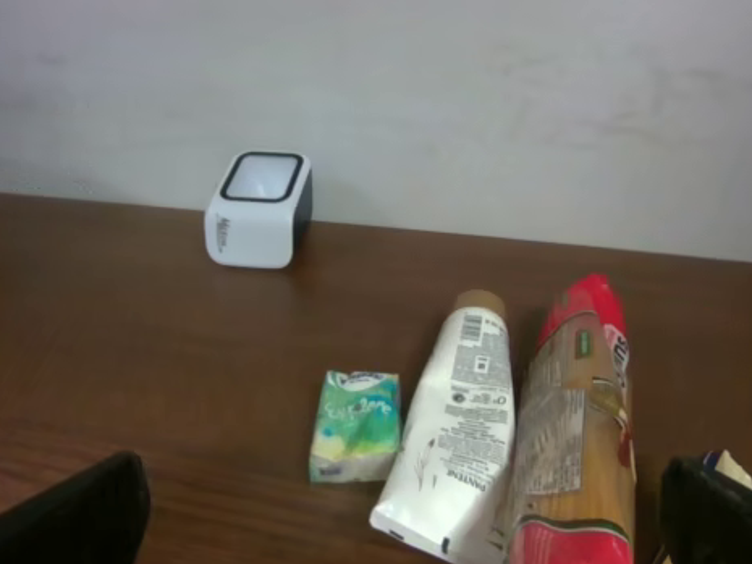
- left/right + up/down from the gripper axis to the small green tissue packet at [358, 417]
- Shift 2.6 cm to the left and 12.6 cm down.
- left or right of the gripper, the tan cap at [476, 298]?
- Going by the photo, right.
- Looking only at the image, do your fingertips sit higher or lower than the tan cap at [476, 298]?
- The fingertips are lower in the image.
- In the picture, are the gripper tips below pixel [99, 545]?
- No.
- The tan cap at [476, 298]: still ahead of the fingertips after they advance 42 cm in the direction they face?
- no
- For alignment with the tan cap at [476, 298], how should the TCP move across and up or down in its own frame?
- The sideways and vertical offset from the gripper's axis to the tan cap at [476, 298] is 5.4 cm to the right and 9.9 cm down.
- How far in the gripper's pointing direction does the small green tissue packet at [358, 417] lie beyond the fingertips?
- Around 17.7 cm forward.
